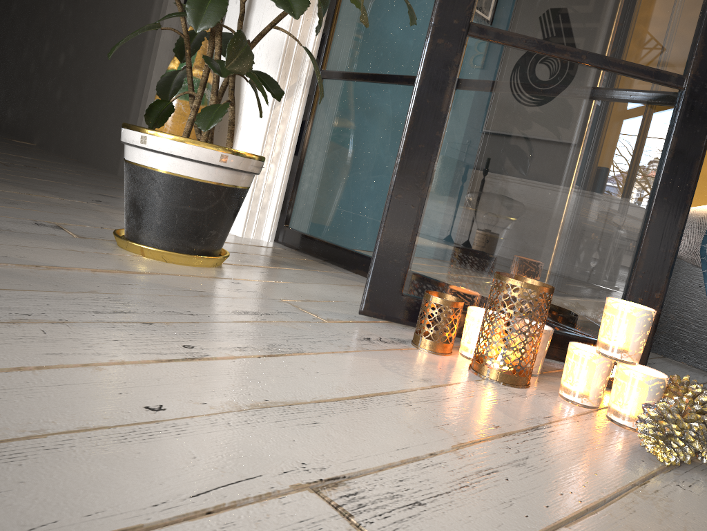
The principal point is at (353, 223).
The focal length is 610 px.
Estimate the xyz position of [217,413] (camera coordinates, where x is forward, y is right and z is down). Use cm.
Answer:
(69, -15, 21)

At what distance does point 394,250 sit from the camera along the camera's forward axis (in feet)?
4.32

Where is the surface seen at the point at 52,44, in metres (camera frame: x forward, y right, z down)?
(4.46, -2.19, -1.31)

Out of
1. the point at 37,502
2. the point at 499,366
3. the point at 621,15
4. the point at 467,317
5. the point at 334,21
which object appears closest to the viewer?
the point at 37,502

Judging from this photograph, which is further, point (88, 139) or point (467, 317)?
point (88, 139)

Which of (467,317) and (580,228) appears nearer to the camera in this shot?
(467,317)

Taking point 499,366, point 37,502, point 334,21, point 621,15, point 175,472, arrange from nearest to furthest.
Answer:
point 37,502
point 175,472
point 499,366
point 621,15
point 334,21

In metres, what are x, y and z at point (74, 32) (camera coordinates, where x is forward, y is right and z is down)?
(4.18, -1.91, -1.31)

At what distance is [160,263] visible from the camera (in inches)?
55.8

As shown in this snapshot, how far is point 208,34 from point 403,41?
0.64 meters

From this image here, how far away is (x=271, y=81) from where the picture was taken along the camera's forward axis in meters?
1.62

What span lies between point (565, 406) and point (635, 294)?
41 centimetres

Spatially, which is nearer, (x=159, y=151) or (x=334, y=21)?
(x=159, y=151)

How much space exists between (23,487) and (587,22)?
1.28 m

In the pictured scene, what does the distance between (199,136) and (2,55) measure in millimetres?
4673

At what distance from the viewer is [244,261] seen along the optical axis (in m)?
1.70

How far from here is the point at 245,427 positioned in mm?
663

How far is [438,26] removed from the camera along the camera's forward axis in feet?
4.21

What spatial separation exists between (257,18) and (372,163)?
0.76 m

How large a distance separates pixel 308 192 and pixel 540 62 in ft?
3.54

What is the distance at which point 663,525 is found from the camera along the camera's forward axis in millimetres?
684

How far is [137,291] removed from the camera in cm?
114

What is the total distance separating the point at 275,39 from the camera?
218 centimetres
